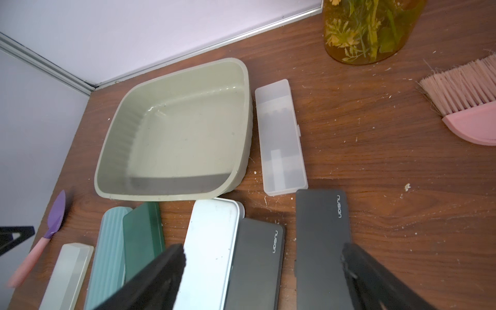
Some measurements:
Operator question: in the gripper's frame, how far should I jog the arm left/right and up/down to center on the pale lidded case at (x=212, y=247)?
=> left by 6.5 centimeters and down by 15.1 centimeters
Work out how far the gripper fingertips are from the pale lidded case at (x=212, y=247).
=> 20.3 centimeters
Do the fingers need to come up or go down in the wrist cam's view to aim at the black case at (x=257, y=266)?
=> down
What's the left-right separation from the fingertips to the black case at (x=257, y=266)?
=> right by 0.5 centimeters
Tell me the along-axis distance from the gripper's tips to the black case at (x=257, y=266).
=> 9.0 centimeters
